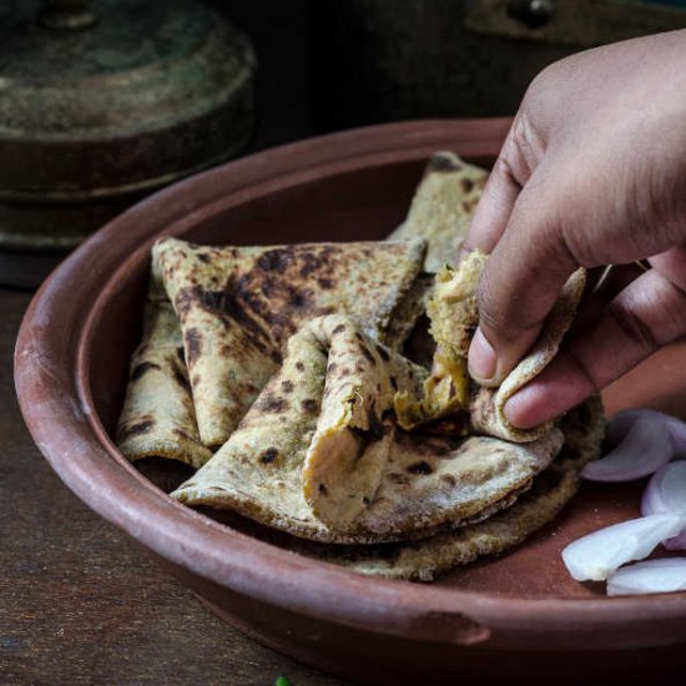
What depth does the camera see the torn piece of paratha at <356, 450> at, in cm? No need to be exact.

Roughly 51 cm from the viewpoint.

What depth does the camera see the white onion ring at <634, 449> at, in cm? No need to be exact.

Roughly 55 cm from the viewpoint.

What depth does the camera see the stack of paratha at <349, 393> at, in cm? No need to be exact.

Roughly 51 cm from the viewpoint.

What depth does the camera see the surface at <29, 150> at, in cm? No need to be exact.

Roughly 68 cm from the viewpoint.

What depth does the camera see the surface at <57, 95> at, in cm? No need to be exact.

Roughly 68 cm from the viewpoint.

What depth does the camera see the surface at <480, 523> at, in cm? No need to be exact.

Roughly 52 cm from the viewpoint.

